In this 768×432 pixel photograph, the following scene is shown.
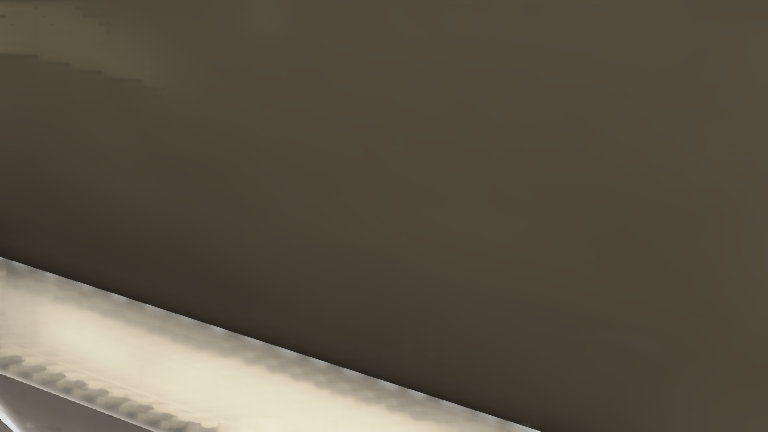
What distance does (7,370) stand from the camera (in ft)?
1.688

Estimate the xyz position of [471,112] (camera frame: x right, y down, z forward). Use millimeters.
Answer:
(30, -36, 222)

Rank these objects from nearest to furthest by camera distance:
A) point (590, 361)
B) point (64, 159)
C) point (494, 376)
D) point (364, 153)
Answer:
point (364, 153) < point (590, 361) < point (64, 159) < point (494, 376)

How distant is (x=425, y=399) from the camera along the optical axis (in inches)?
17.94

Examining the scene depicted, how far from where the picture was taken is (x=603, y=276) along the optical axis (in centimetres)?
27.2

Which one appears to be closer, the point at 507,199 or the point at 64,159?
the point at 507,199

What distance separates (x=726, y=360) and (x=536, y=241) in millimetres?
108

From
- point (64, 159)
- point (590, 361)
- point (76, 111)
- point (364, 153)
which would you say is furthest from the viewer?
point (64, 159)

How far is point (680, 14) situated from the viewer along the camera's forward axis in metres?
0.168

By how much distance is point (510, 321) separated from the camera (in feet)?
1.084

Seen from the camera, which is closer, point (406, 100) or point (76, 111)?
point (406, 100)

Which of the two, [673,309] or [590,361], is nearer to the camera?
[673,309]

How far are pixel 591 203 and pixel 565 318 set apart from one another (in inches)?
3.54

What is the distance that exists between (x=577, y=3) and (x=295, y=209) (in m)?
0.178

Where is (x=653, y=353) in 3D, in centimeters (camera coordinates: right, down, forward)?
(12.8, 6.5, 30.7)

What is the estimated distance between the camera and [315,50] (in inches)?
8.83

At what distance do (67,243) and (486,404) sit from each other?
316 millimetres

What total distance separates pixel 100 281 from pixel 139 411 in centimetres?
10.6

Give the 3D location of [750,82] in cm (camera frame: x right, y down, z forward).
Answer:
(10.0, -3.6, 17.7)

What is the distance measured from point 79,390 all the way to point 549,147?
0.424 metres

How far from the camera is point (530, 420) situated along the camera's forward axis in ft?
1.406

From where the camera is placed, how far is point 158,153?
0.318 m

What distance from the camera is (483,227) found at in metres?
0.273
